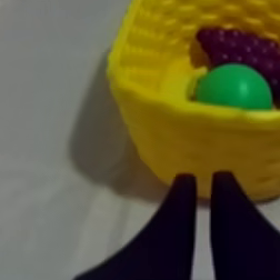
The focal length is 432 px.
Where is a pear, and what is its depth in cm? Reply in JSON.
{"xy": [234, 85], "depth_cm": 36.0}
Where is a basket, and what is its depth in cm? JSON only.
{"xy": [243, 147], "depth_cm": 27.8}
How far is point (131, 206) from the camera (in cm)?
33.2
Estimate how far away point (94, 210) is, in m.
0.33
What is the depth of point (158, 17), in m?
0.43
